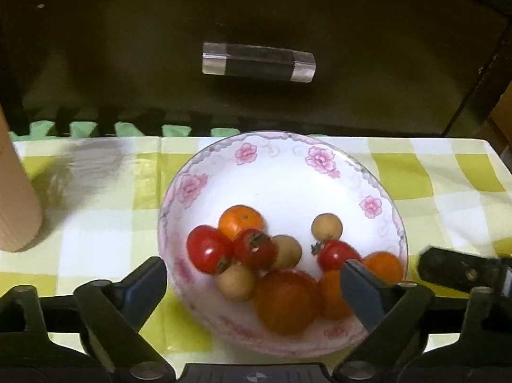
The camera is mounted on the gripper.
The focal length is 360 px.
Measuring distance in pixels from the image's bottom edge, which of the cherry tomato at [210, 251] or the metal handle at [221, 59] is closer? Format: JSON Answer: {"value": "the cherry tomato"}
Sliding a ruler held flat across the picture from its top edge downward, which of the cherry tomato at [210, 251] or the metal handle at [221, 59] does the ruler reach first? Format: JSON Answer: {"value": "the metal handle"}
